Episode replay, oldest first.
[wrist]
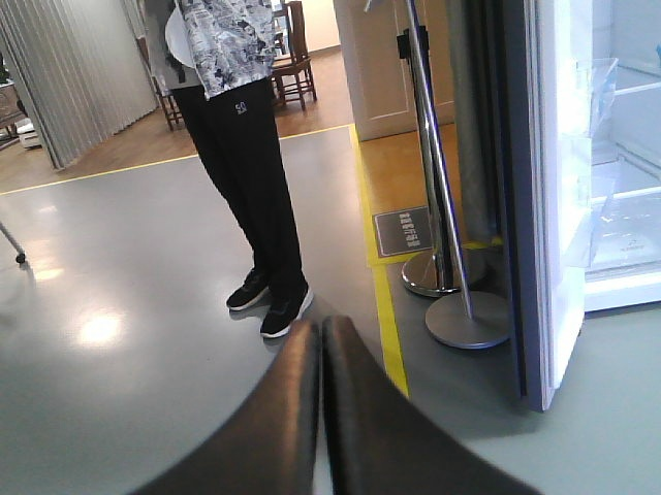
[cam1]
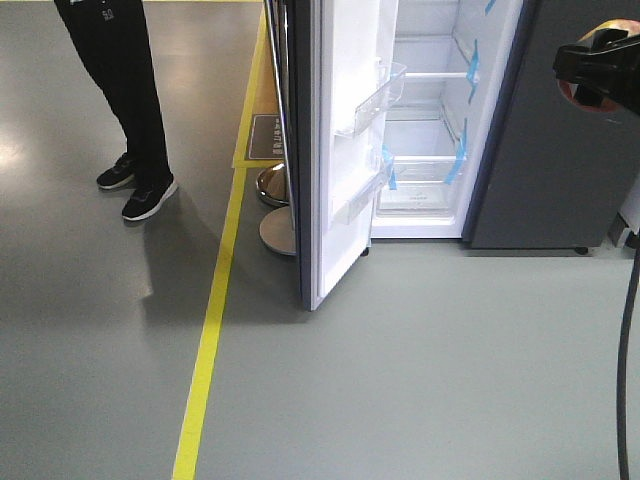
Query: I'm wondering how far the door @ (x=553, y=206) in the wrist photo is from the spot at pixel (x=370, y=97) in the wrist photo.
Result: 2.71 m
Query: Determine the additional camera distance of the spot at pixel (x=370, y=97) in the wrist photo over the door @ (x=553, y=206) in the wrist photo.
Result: 2.57 m
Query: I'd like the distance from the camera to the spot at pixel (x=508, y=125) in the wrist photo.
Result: 0.91 m
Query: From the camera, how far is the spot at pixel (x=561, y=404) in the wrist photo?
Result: 1.21 m
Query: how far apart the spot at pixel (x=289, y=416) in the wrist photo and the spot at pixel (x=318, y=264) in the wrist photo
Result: 2.07 m
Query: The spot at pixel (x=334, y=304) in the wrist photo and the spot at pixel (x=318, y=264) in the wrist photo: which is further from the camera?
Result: the spot at pixel (x=318, y=264) in the wrist photo
